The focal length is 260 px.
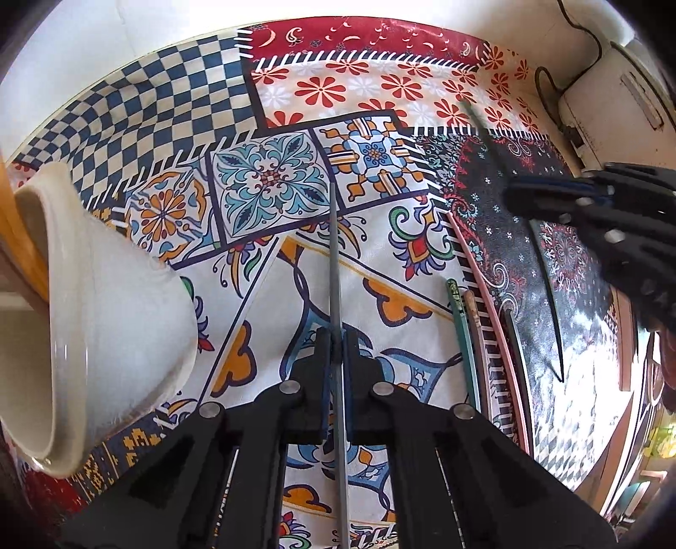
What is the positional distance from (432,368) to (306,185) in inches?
5.03

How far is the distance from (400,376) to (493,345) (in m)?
0.071

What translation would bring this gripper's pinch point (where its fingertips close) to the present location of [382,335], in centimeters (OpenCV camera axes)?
(2.3, -0.1, 0.4)

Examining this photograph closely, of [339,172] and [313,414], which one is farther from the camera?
[339,172]

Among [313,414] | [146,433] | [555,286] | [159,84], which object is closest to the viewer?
[313,414]

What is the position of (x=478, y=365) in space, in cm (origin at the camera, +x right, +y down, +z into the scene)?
(8.8, 5.9, 14.0)

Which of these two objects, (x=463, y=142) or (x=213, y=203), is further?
(x=463, y=142)

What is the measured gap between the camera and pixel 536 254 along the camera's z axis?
0.555 feet

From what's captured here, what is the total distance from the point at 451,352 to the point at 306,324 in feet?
0.286

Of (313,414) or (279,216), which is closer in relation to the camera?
(313,414)

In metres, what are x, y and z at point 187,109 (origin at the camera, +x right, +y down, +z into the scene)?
(-0.112, -0.121, 0.141)

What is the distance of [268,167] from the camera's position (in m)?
0.143

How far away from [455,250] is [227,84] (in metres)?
0.210

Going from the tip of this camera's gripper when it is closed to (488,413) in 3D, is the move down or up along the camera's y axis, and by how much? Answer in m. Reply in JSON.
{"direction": "down", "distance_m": 0.059}

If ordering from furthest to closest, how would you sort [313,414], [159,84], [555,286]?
1. [555,286]
2. [159,84]
3. [313,414]

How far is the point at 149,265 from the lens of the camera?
85mm

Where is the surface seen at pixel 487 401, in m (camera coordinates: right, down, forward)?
(0.098, 0.086, 0.135)

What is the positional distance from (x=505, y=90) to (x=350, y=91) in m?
0.242

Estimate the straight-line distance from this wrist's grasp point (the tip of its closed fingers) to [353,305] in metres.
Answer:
0.019

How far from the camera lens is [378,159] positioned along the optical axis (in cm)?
15.7

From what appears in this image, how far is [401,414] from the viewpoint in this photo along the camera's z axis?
6.6 centimetres

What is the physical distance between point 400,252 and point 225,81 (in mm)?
190

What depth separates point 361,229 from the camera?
5.65 inches

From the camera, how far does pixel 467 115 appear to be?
18.8 cm

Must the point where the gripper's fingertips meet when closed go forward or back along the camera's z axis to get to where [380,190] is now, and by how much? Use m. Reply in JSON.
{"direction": "forward", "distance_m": 0.021}

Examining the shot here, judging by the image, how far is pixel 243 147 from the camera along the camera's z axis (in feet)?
0.464

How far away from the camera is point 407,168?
0.160 meters
